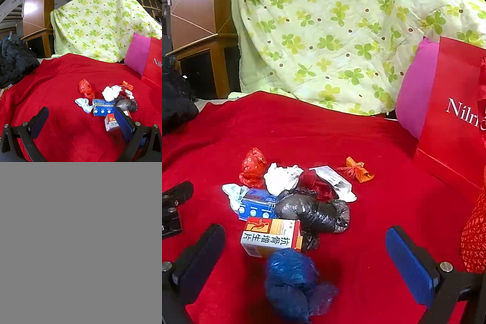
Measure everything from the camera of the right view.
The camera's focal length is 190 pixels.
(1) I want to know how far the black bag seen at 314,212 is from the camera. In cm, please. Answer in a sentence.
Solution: From the viewpoint of this photo, the black bag seen at 314,212 is 26.6 cm away.
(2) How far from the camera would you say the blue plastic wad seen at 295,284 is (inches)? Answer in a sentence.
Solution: Relative to the camera, the blue plastic wad seen at 295,284 sits at a depth of 6.8 in.
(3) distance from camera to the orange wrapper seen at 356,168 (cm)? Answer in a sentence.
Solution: The range from the camera to the orange wrapper seen at 356,168 is 38.6 cm.
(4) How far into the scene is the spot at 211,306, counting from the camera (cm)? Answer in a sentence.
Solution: The spot at 211,306 lies at roughly 17.5 cm from the camera.
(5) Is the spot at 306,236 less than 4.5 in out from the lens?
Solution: Nope.
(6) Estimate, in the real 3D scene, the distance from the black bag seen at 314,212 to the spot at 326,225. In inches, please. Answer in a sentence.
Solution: The 3D distance between the black bag seen at 314,212 and the spot at 326,225 comes to 1.1 in.
